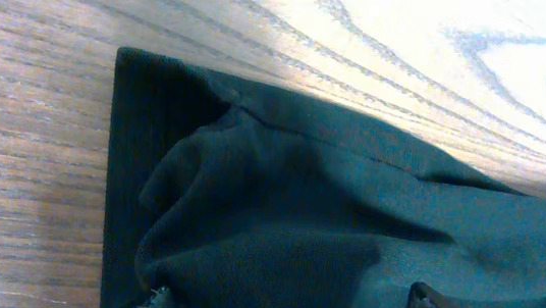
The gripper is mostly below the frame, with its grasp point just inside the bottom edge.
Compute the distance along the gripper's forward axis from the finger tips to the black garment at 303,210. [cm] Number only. 5.4
